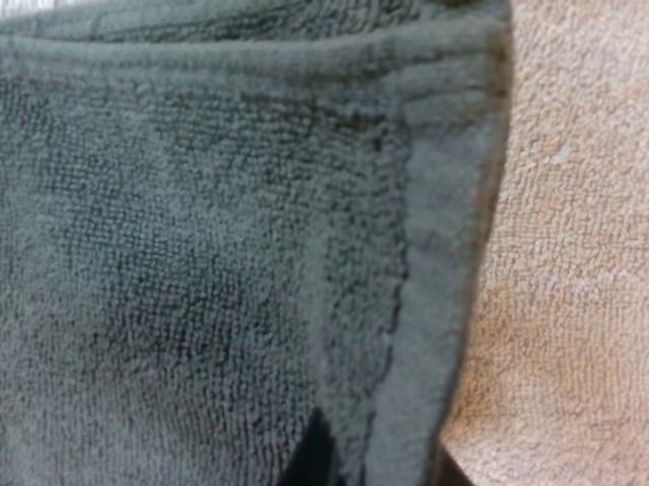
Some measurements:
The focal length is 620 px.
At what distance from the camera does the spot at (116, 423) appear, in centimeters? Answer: 18 centimeters
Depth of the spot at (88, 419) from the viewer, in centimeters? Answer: 18 centimeters
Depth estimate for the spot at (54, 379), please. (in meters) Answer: 0.18 meters
